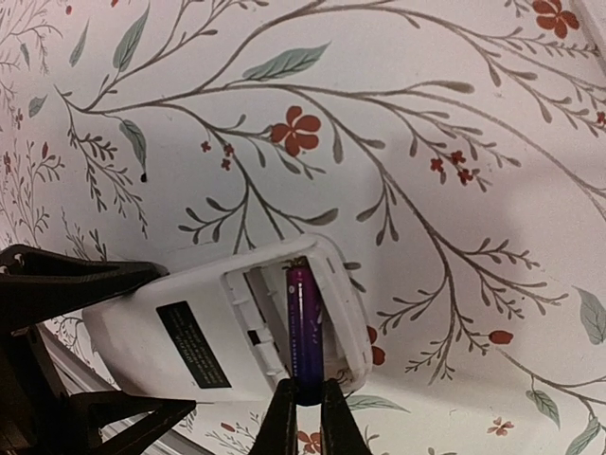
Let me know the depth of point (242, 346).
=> 3.9 in.
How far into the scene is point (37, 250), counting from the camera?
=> Roughly 4.5 in from the viewpoint.
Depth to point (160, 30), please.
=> Its depth is about 4.0 in.
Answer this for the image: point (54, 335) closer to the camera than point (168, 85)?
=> No.
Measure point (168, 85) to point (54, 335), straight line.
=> approx 9.1 in
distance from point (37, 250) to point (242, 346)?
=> My estimate is 4.3 in.
